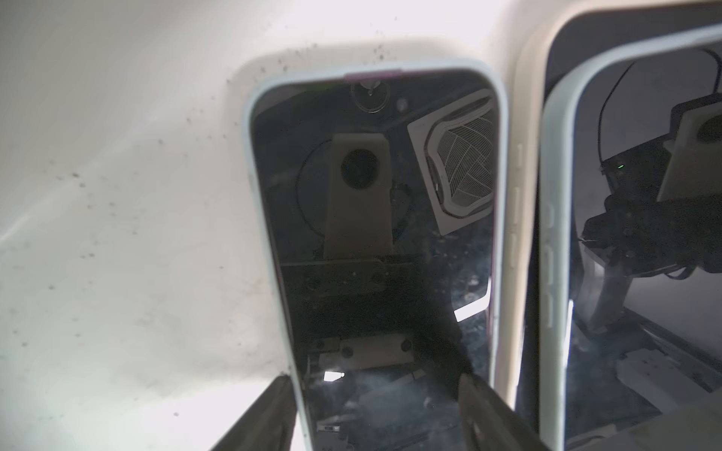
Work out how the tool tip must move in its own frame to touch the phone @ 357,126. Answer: Left 0.3 centimetres, up 8.2 centimetres and forward 1.7 centimetres
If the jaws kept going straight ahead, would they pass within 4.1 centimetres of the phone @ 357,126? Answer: Nope
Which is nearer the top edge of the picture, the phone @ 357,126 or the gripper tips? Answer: The phone @ 357,126
